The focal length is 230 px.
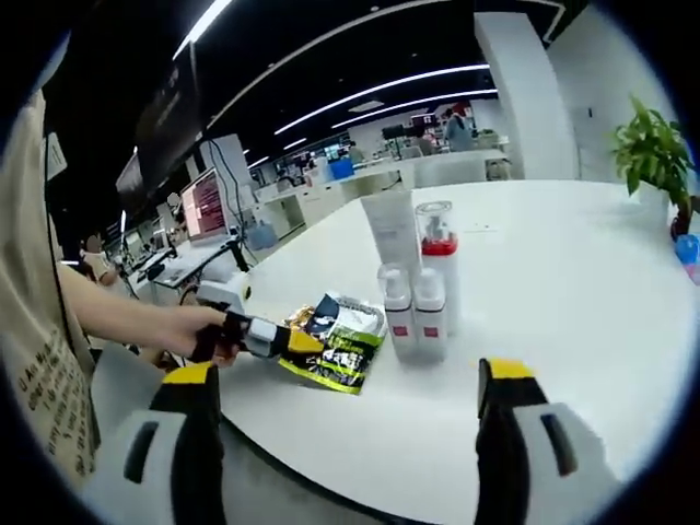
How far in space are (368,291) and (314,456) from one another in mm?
303

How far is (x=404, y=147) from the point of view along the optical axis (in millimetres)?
4101

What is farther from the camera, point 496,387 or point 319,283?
point 319,283

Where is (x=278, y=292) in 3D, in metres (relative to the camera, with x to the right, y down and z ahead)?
(-0.165, 0.072, 0.529)

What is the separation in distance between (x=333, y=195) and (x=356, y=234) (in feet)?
7.56

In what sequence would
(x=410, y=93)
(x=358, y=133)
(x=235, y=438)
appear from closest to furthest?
(x=235, y=438) → (x=410, y=93) → (x=358, y=133)

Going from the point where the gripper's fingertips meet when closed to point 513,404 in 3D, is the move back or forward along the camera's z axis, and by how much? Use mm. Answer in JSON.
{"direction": "back", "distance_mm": 72}

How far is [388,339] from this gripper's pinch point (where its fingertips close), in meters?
0.18

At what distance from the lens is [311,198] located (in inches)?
122.10

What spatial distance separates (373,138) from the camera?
5.00 meters

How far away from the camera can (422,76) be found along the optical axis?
3333 millimetres

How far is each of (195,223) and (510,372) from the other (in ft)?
3.14

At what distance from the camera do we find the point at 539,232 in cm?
39.9

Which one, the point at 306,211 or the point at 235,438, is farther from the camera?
the point at 306,211

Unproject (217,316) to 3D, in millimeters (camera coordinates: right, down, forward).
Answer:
(-162, 67, 247)

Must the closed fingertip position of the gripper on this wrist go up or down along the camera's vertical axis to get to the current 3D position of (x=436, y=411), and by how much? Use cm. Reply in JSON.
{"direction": "down", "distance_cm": 9.5}

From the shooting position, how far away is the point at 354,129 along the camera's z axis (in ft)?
16.86

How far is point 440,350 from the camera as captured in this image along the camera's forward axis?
0.23 metres

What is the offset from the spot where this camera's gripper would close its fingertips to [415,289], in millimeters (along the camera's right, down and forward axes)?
(54, -29, 90)

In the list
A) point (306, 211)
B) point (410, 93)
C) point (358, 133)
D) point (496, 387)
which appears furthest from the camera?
point (358, 133)

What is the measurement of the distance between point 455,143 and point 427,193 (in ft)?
10.36

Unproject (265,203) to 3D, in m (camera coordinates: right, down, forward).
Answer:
(-1.426, -1.009, 3.718)

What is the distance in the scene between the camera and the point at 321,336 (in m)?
0.31

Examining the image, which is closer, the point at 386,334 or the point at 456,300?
the point at 456,300

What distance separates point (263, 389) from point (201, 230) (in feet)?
2.25

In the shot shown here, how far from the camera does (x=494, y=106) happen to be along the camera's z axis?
11.551 feet

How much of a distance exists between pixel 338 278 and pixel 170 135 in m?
0.66
